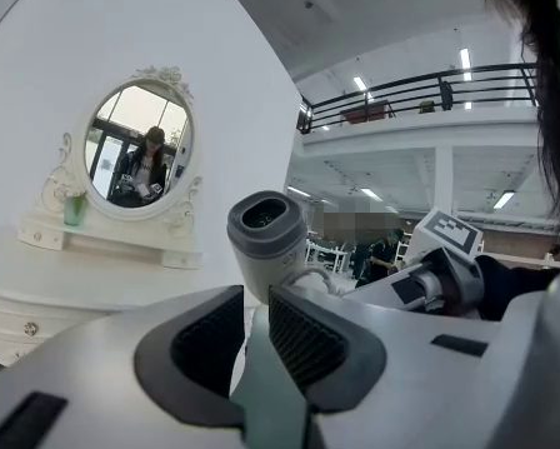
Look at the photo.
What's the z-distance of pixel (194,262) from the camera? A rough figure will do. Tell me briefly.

Roughly 757 millimetres.

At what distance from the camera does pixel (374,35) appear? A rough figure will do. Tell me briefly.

I'd say 2410 millimetres.

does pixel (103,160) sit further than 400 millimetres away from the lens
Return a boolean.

true

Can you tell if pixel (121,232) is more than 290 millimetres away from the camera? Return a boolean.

true

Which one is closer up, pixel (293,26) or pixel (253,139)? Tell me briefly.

Pixel (253,139) is in front.

